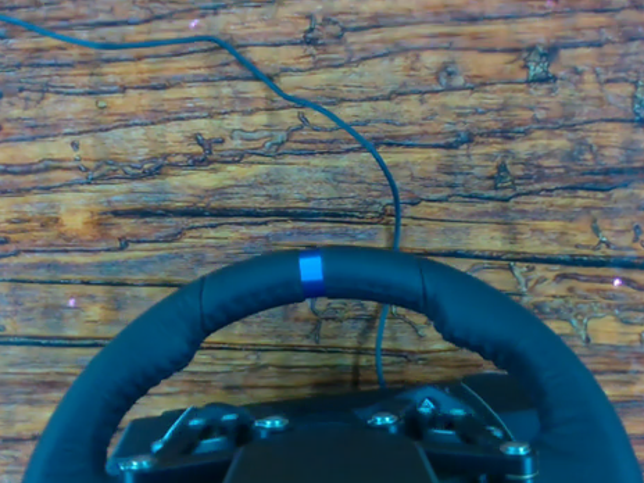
What distance separates the spot at pixel (x=18, y=321) from the camera? Report lengths in inches. -> Estimated at 17.3 in.
What's the z-distance of the spot at pixel (x=157, y=131) from the camera? Report lengths in inches. -> Its depth is about 16.7 in.
What distance separates the spot at pixel (x=444, y=344) from the camera? Report lengths in inches. -> It's about 17.0 in away.
depth of the spot at pixel (x=385, y=53)
Report lengths in inches. -> Approximately 16.3 in.
How far is the spot at pixel (x=601, y=82) from me, looking through this camera? Report lengths in inches. -> The depth is 16.2 in.
How long would a straight line from the spot at pixel (x=601, y=82) to the spot at pixel (x=444, y=344) be? Report lengths in inches. -> 8.0 in or so.
